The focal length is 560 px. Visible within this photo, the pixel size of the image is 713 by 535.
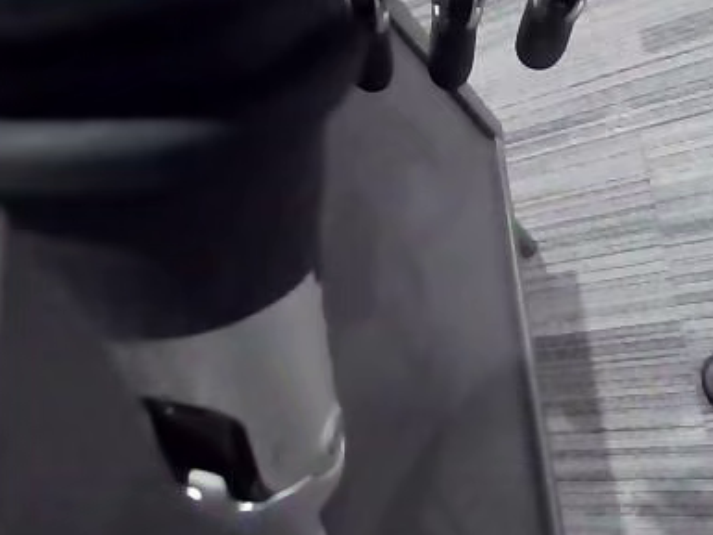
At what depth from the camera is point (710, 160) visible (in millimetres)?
572

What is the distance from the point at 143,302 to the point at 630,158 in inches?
26.06

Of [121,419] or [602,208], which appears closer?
[121,419]

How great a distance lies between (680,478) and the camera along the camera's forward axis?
0.531 metres

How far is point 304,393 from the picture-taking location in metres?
0.085

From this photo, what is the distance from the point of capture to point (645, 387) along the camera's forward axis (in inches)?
22.17

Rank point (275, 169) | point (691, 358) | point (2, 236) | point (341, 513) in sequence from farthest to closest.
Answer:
point (691, 358) → point (341, 513) → point (2, 236) → point (275, 169)

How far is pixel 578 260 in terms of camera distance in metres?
0.627

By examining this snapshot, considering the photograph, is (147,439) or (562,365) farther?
(562,365)

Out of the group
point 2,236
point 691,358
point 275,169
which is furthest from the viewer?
point 691,358

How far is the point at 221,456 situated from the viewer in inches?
3.23

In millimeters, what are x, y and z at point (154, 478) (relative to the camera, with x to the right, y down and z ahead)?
(-34, 35, 100)

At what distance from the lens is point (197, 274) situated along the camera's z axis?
2.47 inches

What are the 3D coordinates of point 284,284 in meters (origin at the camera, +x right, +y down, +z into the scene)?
(-0.009, 0.002, 0.069)

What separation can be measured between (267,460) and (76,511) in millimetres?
32

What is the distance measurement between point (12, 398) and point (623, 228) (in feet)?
2.061

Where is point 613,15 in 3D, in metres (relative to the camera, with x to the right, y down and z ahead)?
(0.325, -0.318, 0.669)

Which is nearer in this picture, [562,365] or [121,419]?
[121,419]

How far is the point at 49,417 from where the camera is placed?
92mm

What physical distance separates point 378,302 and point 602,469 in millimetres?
518

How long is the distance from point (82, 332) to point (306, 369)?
4.2 centimetres

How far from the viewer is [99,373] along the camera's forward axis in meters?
0.101

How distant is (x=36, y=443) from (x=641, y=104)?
27.24 inches
